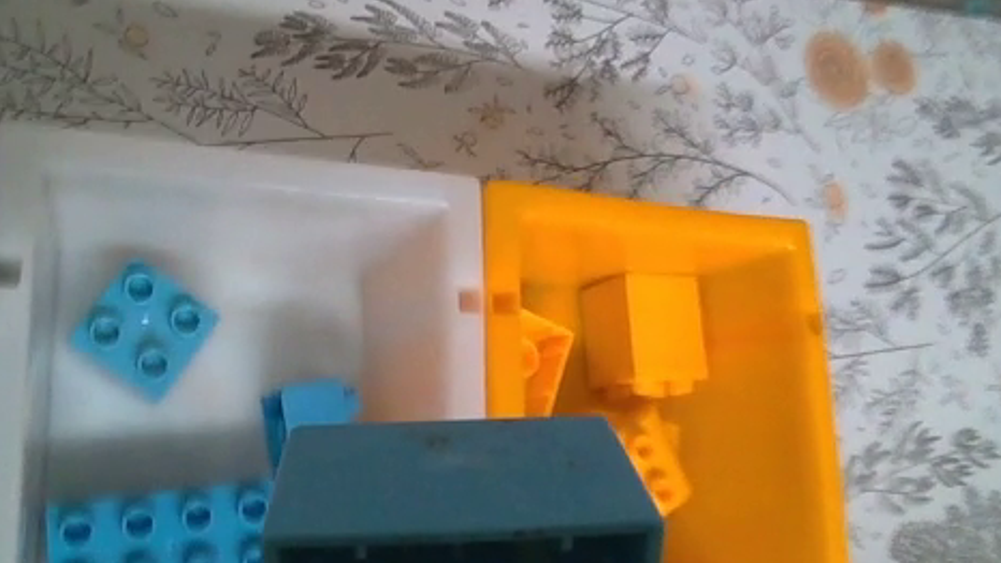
To put the blue brick at (162, 549) where the orange bin at (759, 531) is, should it go right or left in the photo? right
Versus the blue lego at (147, 327), is the orange bin at (759, 531) further right or further left in the image? right
To head to the blue lego at (147, 327), should the orange bin at (759, 531) move down or up in the image? up
Which way in the image, up or down, should the robot move the blue lego at (147, 327) to put it at the blue brick at (162, 549)? down
Does the blue lego at (147, 327) exceed the width that fits between gripper fingers opened to 50 mm? Reply YES or NO. NO
